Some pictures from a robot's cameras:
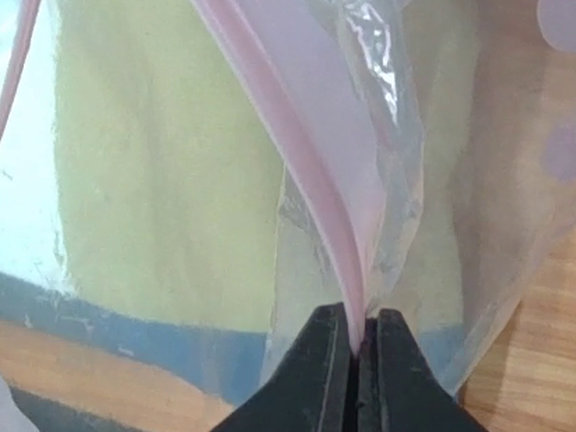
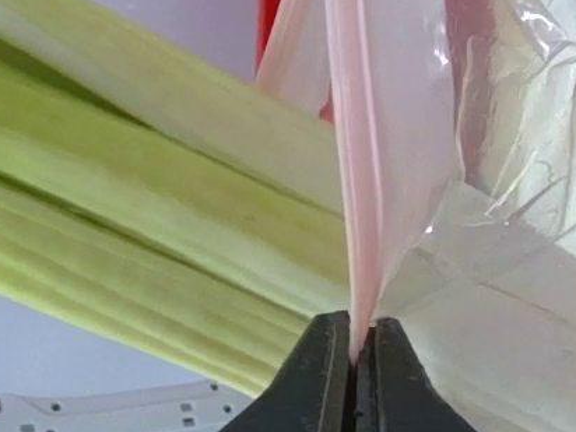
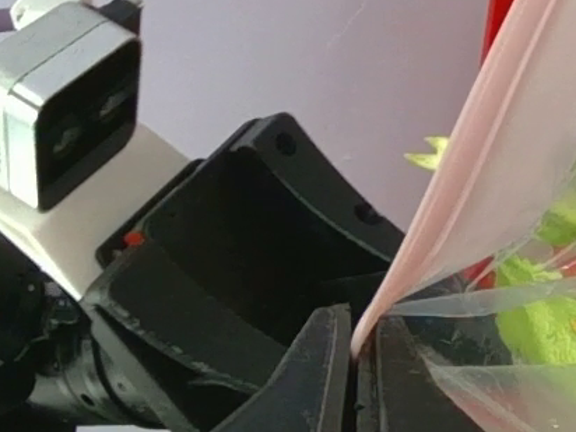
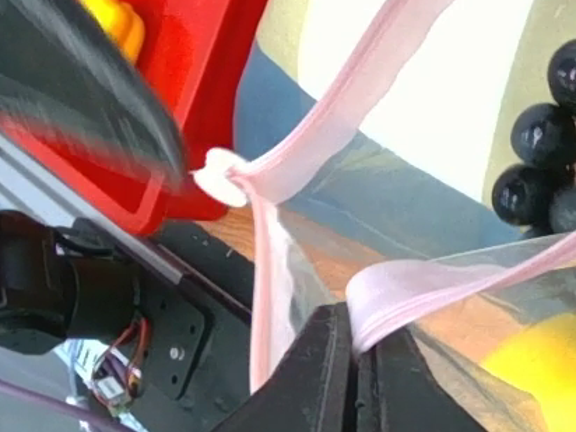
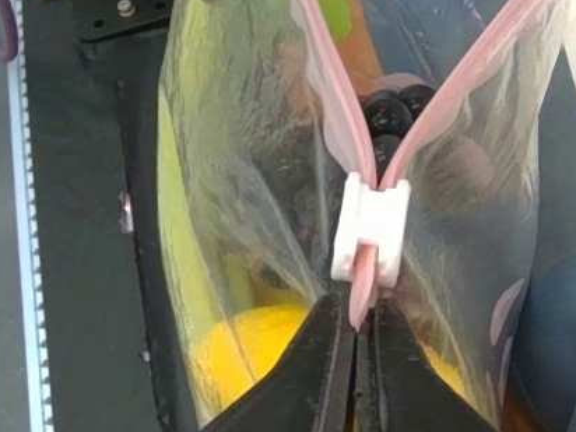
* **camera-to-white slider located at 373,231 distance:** 0.128 m
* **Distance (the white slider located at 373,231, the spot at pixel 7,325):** 0.415 m
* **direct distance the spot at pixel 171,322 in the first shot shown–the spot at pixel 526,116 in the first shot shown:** 0.160 m
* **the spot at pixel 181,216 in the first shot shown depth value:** 0.341 m
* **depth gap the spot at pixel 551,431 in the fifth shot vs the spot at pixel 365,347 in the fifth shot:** 0.219 m
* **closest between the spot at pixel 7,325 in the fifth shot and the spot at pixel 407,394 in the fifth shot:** the spot at pixel 407,394 in the fifth shot
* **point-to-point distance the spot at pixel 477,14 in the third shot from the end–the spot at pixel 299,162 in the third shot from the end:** 0.702 m
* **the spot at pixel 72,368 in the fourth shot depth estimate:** 0.766 m
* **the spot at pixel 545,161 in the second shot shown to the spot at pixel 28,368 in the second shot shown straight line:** 0.693 m
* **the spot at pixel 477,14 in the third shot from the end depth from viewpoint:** 0.921 m
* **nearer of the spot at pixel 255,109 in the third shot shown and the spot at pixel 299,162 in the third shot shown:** the spot at pixel 299,162 in the third shot shown
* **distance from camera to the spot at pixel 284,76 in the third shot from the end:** 0.897 m
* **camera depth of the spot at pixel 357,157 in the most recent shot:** 0.138 m
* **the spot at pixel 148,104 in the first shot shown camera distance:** 0.327 m
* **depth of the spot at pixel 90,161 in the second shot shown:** 0.163 m
